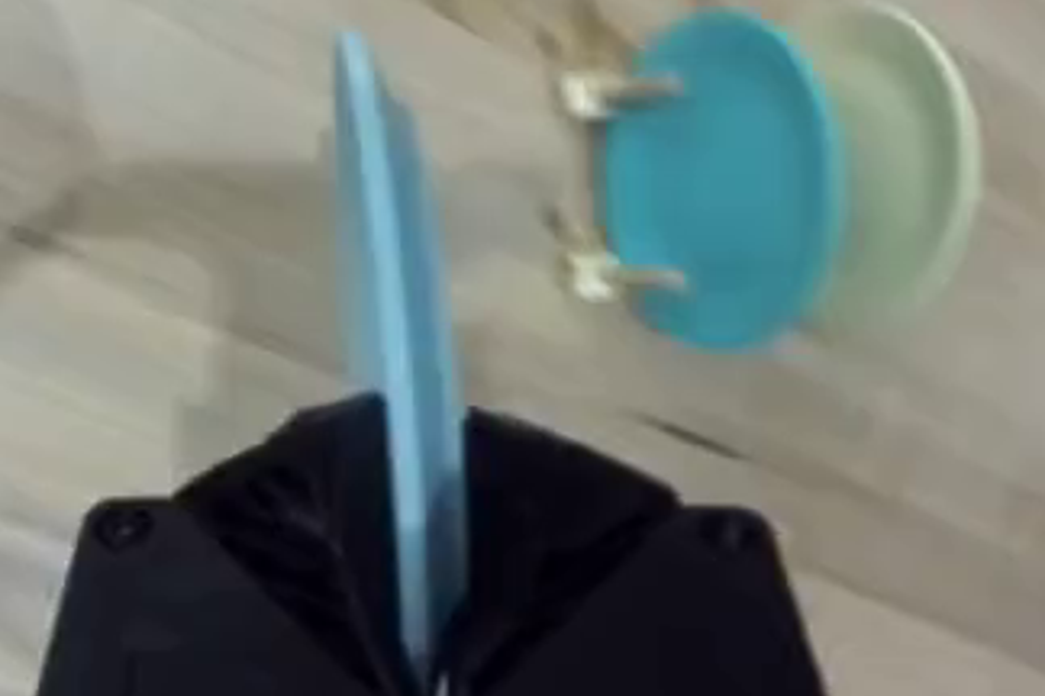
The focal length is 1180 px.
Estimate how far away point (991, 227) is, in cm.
50.8
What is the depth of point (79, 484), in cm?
41.4
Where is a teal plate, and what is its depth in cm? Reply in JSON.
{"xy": [717, 156], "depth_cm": 39.1}
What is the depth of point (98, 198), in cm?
40.3
